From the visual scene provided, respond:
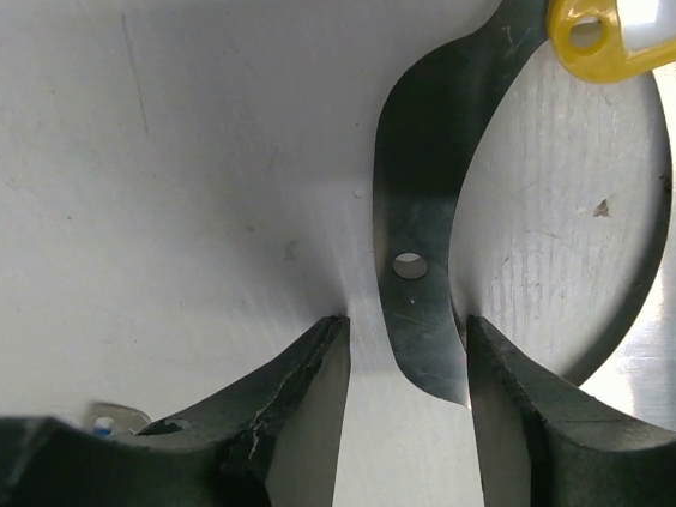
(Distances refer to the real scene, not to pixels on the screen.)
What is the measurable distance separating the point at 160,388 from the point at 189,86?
10.3 cm

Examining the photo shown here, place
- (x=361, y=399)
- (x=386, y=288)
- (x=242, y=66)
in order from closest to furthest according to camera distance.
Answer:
(x=242, y=66) < (x=386, y=288) < (x=361, y=399)

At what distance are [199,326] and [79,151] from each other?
0.056m

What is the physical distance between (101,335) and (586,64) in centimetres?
14.4

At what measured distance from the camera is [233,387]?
95 millimetres

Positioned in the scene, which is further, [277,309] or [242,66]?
[277,309]

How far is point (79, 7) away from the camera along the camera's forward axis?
0.100 meters

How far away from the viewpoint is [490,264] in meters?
0.127

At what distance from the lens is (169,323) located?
0.499ft

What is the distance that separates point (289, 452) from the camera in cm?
8.0

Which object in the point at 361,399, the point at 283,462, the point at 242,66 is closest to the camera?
the point at 283,462

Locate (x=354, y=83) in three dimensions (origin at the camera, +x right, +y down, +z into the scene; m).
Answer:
(0.003, -0.033, 0.102)

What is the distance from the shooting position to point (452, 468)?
19.0 centimetres

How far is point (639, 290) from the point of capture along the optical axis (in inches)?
5.02

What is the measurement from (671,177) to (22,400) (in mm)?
202

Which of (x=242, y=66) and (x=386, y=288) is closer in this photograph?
(x=242, y=66)

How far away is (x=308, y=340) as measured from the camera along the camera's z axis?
0.119 m

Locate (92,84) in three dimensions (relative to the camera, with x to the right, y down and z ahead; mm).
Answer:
(-47, -33, 110)

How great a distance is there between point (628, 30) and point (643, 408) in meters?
0.124

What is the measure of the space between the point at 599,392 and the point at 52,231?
0.522ft

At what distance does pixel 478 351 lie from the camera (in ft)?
0.382

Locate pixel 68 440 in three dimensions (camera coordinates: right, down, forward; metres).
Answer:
(-0.018, 0.013, 0.037)
